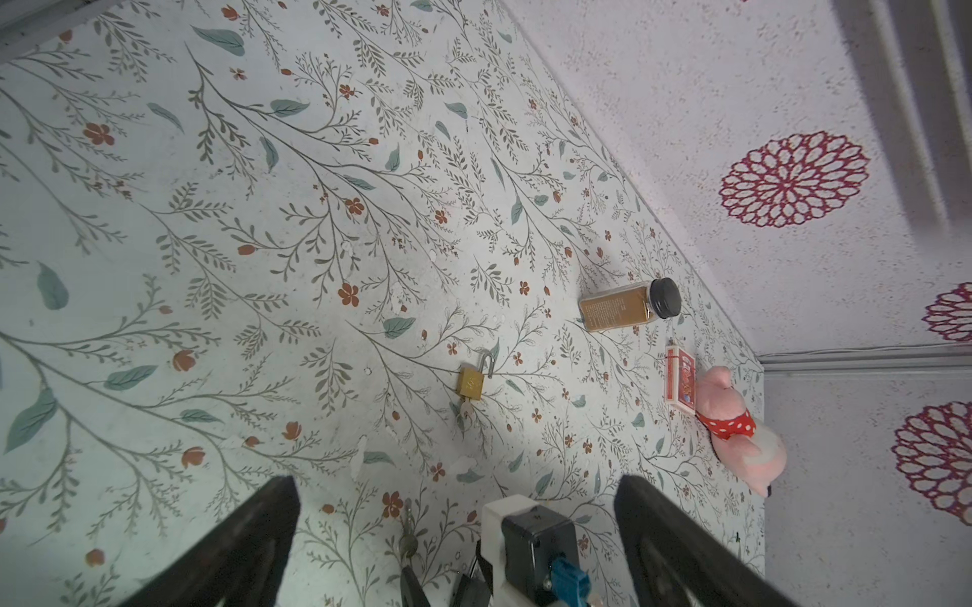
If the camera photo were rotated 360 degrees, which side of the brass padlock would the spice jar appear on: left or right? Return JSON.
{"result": "right"}
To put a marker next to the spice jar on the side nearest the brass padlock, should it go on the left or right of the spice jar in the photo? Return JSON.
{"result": "left"}
